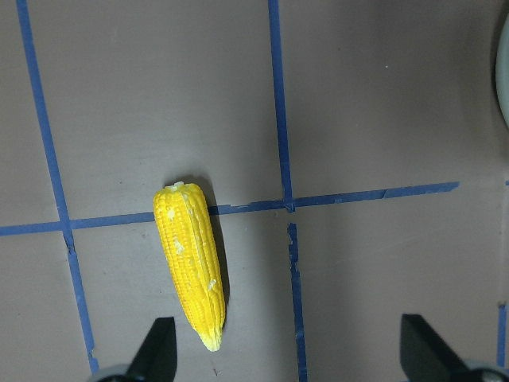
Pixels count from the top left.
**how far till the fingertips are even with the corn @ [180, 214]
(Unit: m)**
approx. 0.184 metres

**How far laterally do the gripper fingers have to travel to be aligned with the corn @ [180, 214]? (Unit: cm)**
left by 8.4 centimetres

